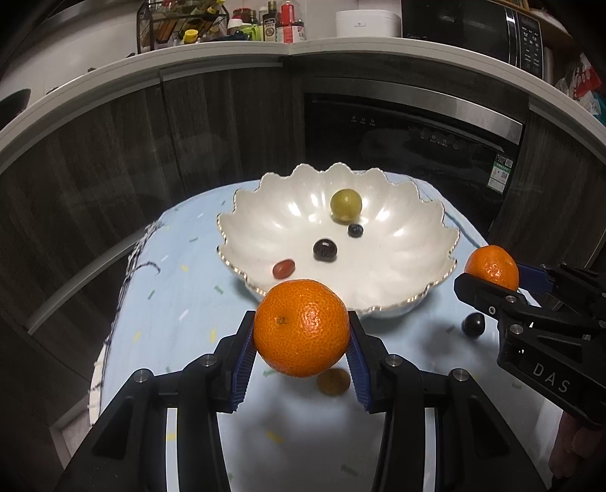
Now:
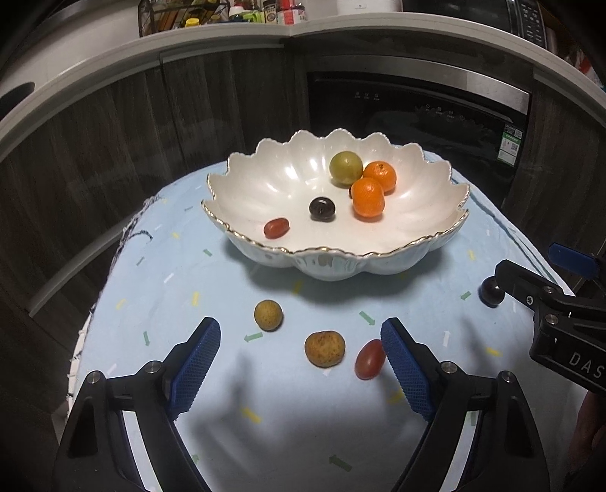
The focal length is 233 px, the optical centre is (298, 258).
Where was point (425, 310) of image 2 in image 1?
[415, 344]
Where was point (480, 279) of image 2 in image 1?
[464, 314]
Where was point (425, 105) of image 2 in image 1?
[420, 132]
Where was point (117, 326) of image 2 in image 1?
[137, 360]
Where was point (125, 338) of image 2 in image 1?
hidden
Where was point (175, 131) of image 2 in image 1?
[174, 151]
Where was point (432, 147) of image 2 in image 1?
[423, 173]
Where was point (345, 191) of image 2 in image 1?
[345, 228]
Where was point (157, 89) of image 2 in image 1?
[156, 107]
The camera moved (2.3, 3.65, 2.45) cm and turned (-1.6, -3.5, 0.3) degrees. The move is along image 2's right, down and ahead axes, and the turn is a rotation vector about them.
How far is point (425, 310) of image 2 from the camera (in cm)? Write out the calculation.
In image 1: (415, 344)
Lens distortion: too large to triangulate
Estimated depth ≈ 17.4 cm
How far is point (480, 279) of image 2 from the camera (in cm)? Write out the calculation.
In image 1: (464, 314)
Lens distortion: too large to triangulate
Estimated depth ≈ 18.4 cm
